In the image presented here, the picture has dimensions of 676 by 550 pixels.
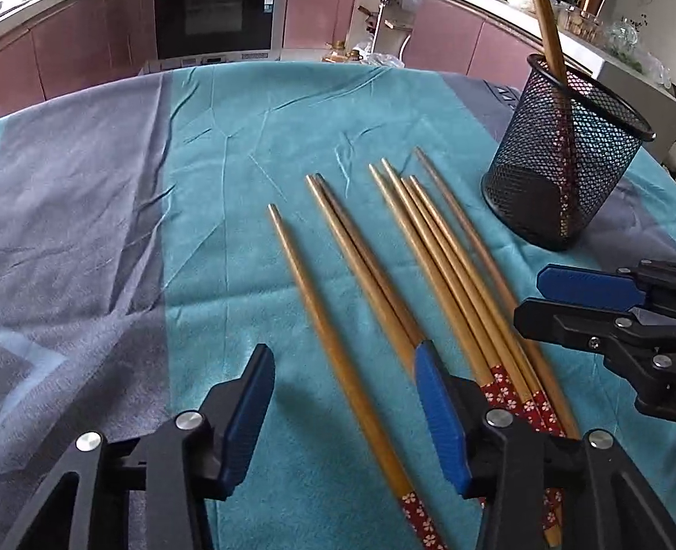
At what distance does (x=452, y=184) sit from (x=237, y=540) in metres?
0.222

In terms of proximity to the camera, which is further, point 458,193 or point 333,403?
point 458,193

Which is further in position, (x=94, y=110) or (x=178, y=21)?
(x=178, y=21)

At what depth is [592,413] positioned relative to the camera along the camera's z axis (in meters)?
0.131

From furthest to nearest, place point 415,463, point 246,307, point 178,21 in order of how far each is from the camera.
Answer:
1. point 178,21
2. point 246,307
3. point 415,463

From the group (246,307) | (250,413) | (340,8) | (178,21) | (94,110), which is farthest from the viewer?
(340,8)

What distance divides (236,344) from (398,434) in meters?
0.071

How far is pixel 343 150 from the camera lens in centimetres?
22.5

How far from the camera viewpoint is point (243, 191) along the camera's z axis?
187 millimetres

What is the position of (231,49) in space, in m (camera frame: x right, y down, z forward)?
(-0.694, -1.440, 1.899)

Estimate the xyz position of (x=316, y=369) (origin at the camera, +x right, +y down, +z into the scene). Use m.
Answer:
(-0.008, 0.036, 0.134)

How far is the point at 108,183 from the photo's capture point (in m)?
0.176

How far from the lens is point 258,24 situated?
1809 millimetres

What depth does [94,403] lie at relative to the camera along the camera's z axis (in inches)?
4.18

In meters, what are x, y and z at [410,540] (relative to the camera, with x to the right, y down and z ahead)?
(0.024, 0.092, 0.097)

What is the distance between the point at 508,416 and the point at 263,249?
0.127 m

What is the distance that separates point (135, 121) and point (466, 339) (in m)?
0.256

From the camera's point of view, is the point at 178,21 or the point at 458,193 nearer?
the point at 458,193

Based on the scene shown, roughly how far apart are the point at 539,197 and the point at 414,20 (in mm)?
1460

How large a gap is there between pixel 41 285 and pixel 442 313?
19.5cm

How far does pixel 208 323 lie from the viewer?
138 millimetres

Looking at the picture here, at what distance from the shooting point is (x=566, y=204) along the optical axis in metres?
0.173

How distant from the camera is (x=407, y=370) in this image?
137 millimetres
